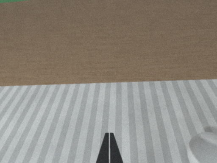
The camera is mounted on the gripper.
How far is the ball at x=203, y=148 from where the picture was taken in mm? Roughly is fine. 132 millimetres
How far is the spot at pixel x=97, y=69 from where the picture was taken in mm? Roughly is fine. 1629 millimetres
How far is the spot at pixel x=106, y=97 from where the picture was taken in mm? Roughly is fine. 236 millimetres
How far is the spot at pixel x=87, y=79 from where the picture was taken in mm? Roughly is fine. 1533 millimetres
How far is the spot at pixel x=132, y=157 from where the picture was taken in mm? Roughly is fine. 168 millimetres
How far is the spot at pixel x=40, y=109 from where the picture was taken in mm? Roughly is fine. 232 millimetres
What's the depth to the spot at pixel x=36, y=63 in mm? Roughly is fine. 1843 millimetres
Estimate the real-world distance between the spot at pixel x=40, y=109 and the ball at x=203, y=148. I need it in mm. Roughly is fine. 214 millimetres
